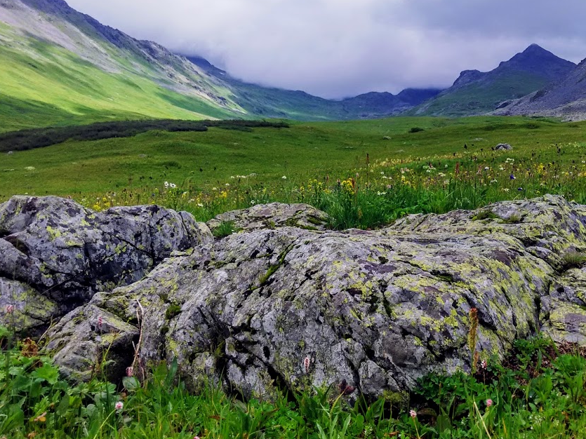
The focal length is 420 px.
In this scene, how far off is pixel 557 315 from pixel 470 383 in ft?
6.28

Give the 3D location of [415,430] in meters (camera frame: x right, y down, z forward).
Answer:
(1.04, 1.75, 3.59)

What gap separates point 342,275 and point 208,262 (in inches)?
100.0

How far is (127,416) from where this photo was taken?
4.02 meters

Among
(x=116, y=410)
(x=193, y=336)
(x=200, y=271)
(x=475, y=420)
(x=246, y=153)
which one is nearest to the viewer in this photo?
(x=475, y=420)

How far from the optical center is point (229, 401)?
4239 mm

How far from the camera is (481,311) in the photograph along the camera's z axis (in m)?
4.32

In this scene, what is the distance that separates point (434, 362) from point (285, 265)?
86.9 inches

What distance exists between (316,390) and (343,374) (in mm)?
286

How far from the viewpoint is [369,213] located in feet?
31.3

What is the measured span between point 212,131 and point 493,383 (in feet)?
255

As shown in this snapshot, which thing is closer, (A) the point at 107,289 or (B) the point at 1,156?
(A) the point at 107,289

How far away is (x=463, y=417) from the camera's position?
3.61m

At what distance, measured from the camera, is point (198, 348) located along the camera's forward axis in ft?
16.4

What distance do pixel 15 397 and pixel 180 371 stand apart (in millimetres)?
1436

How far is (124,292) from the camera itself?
6492mm

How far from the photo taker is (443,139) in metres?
63.6

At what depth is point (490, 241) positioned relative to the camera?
19.3ft

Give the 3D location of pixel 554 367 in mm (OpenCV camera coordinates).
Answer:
(2498, 1410, 3922)

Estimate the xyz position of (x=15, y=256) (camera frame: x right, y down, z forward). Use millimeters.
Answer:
(-4223, 526, 6905)

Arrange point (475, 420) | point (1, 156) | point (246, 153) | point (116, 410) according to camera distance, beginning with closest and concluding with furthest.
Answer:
point (475, 420)
point (116, 410)
point (246, 153)
point (1, 156)

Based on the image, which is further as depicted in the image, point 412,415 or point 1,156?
point 1,156

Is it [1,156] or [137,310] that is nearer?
[137,310]
